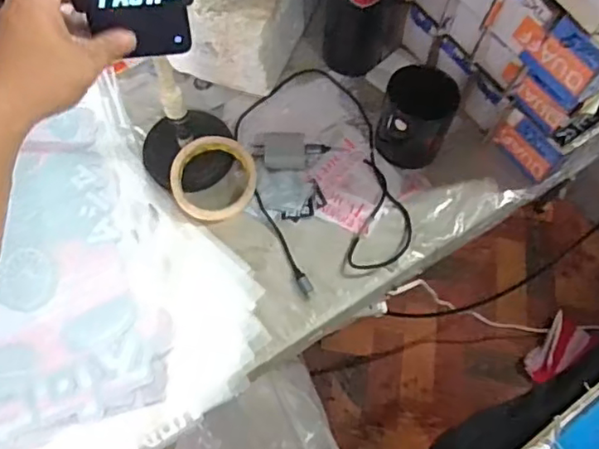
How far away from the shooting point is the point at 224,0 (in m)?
0.669

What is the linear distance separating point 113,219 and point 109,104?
0.554ft

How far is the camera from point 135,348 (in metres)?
0.606

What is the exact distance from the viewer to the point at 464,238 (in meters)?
0.701

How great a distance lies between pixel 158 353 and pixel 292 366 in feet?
1.927

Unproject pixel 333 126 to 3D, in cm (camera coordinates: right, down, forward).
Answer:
(4.2, -12.3, 73.8)

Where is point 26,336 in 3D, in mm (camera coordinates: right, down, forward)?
(-270, 110, 611)

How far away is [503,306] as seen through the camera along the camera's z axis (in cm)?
145.4

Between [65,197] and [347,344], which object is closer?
[65,197]

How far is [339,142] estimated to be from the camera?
712 millimetres

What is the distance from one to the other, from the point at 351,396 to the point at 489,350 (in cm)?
33.6

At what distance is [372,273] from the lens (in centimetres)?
66.2

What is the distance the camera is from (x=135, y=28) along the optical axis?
1.525 feet

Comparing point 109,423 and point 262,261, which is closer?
point 109,423

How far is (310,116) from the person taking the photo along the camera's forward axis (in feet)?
2.456

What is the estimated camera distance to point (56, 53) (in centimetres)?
40.5

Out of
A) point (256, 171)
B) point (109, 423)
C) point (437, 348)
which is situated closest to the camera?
point (109, 423)

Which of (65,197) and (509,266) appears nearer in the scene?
(65,197)

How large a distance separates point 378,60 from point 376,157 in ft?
0.514

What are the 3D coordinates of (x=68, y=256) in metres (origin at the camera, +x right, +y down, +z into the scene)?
(-0.245, 0.032, 0.646)

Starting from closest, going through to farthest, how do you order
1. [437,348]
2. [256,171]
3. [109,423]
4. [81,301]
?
[109,423]
[81,301]
[256,171]
[437,348]

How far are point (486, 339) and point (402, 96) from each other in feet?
2.995

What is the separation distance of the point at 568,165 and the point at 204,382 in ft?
1.591
